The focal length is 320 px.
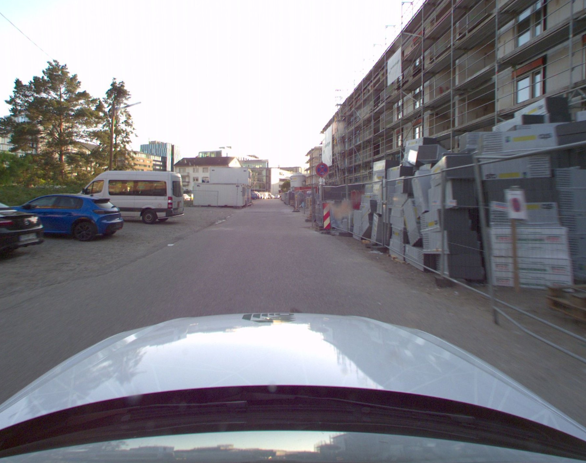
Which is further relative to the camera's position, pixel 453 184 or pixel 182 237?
pixel 182 237

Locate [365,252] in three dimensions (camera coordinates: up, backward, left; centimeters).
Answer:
(-51, -894, -191)

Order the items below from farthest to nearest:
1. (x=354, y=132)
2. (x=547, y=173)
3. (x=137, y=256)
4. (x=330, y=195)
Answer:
(x=354, y=132), (x=330, y=195), (x=137, y=256), (x=547, y=173)

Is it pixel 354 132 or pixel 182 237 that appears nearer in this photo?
pixel 182 237

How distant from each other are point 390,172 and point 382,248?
291cm

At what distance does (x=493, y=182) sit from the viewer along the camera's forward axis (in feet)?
18.7

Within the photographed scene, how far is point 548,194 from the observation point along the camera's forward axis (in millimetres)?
5574

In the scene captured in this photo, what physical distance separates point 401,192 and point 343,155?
116 feet

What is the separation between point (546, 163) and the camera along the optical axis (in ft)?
18.4

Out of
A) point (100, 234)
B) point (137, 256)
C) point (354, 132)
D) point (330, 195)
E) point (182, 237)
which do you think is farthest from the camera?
point (354, 132)

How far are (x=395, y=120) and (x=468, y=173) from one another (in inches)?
872

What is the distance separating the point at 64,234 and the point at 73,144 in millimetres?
32334

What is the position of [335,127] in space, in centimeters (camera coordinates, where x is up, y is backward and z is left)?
(1422, -4326, -578)

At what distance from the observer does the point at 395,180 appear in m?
8.71

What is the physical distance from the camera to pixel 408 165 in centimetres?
1029

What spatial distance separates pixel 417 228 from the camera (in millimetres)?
7071

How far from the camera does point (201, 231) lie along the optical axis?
1372 cm

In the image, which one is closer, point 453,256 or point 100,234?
point 453,256

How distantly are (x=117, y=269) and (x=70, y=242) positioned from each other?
415 cm

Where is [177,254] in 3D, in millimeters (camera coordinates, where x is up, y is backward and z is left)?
(-593, -8289, 3111)

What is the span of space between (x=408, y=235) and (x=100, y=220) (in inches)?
354

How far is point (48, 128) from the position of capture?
32.9 m

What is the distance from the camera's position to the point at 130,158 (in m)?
47.6
